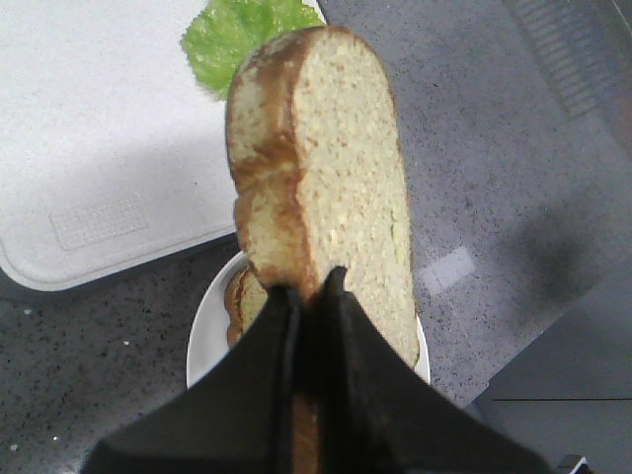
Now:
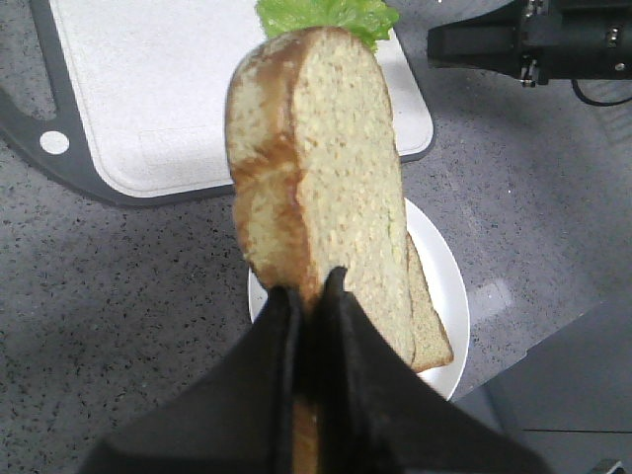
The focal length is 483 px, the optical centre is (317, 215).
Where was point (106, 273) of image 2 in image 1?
[22, 384]
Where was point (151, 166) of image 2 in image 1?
[67, 251]
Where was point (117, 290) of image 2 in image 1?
[36, 403]
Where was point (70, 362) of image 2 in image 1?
out of view
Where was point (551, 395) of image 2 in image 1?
[519, 368]
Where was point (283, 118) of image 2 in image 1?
moved
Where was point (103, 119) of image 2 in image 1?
[6, 204]
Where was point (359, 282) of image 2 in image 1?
moved
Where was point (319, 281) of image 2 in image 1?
moved
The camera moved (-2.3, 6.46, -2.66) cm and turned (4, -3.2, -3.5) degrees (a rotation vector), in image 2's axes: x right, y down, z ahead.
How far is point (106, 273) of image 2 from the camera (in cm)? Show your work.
Match in image 1: (22, 384)
Lens distortion: small
Corrected for the turn = (22, 384) rotated by (-4, 3.2, 3.5) degrees = (40, 399)
Disparity in y = 399 - 273 = 126 px
Pixels from centre = 399 - 215 = 184 px
Depth = (focal length * move down - pixels from centre * move ahead) / disparity = (483 * 6.46 - 184 * (-2.66)) / 126 = (3120.18 - (-489.44)) / 126 = 3609.62 / 126 = 28.6 cm
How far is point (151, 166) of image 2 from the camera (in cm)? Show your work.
Match in image 1: (67, 251)
Lens distortion: small
Corrected for the turn = (67, 251) rotated by (-4, 3.2, 3.5) degrees = (96, 269)
Disparity in y = 269 - 166 = 103 px
Pixels from centre = 269 - 215 = 54 px
Depth = (focal length * move down - pixels from centre * move ahead) / disparity = (483 * 6.46 - 54 * (-2.66)) / 103 = (3120.18 - (-143.64)) / 103 = 3263.82 / 103 = 31.7 cm
